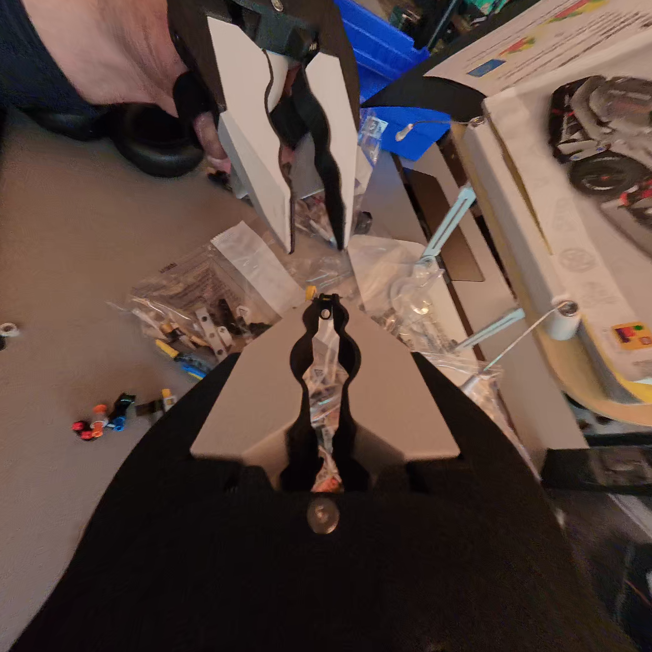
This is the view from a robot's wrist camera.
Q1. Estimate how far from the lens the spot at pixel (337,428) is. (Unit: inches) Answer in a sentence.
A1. In this image, the depth of the spot at pixel (337,428) is roughly 9.7 in.

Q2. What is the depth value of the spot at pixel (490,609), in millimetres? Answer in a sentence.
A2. From the viewpoint of this photo, the spot at pixel (490,609) is 40 mm away.

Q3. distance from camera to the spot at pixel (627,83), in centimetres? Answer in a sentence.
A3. The z-distance from the camera to the spot at pixel (627,83) is 20.7 cm.

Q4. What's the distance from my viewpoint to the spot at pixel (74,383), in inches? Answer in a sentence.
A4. The distance from the camera to the spot at pixel (74,383) is 7.7 in.

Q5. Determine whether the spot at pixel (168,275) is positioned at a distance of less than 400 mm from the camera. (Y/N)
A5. Y

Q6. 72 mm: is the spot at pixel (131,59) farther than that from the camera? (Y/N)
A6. Y

